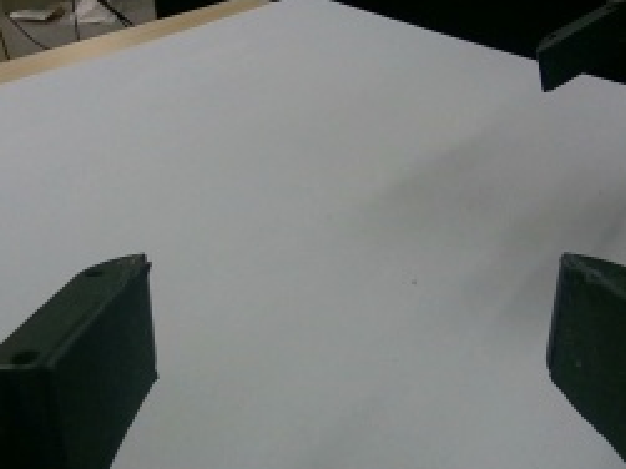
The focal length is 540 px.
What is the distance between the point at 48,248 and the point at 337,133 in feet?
0.714

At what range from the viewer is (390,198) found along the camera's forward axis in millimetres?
348

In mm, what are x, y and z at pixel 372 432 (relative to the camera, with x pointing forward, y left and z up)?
(217, -24, -80)

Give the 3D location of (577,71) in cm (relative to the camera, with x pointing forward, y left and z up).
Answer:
(26.0, -12.6, 7.8)

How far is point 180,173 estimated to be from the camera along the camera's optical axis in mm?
354

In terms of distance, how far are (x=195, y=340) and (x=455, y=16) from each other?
3.314ft

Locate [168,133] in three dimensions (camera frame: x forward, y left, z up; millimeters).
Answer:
(396, 106, 74)

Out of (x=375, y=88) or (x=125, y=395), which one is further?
(x=375, y=88)

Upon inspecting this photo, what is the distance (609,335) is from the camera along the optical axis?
83 millimetres

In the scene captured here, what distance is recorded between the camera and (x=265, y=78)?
1.582 ft

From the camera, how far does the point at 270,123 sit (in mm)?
417

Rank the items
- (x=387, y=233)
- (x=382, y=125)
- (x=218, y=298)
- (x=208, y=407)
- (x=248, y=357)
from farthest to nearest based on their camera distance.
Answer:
(x=382, y=125) > (x=387, y=233) > (x=218, y=298) > (x=248, y=357) > (x=208, y=407)

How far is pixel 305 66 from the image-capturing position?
1.666ft

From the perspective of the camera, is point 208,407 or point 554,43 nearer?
point 208,407

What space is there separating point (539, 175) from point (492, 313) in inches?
5.90

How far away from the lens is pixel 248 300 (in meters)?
0.269

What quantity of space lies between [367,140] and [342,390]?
22.3cm

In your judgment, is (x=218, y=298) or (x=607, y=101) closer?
(x=218, y=298)

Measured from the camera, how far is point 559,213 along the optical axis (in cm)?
34.6

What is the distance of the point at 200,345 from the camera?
0.807ft

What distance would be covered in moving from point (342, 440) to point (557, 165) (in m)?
0.278

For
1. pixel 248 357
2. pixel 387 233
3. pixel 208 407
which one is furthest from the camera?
pixel 387 233

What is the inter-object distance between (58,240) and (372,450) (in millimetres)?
201
